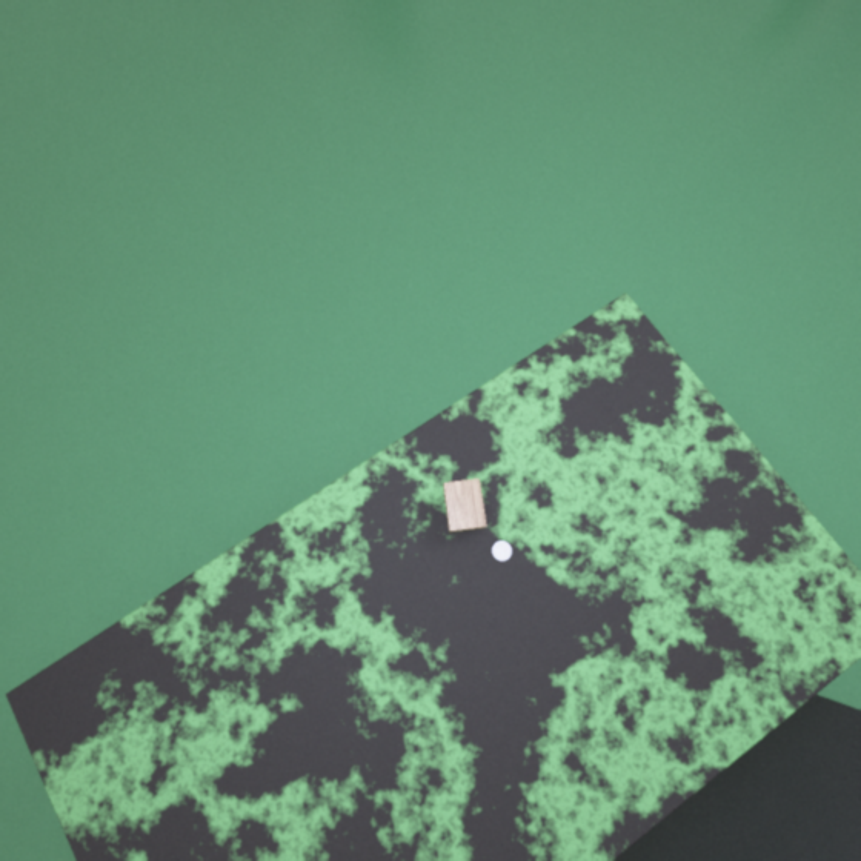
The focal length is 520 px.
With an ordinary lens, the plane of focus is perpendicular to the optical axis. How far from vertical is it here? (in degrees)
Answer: 76
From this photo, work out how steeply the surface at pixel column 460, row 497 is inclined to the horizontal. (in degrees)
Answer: 0
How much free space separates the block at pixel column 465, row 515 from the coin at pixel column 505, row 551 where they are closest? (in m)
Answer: 0.023
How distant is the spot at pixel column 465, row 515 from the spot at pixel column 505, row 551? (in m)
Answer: 0.073
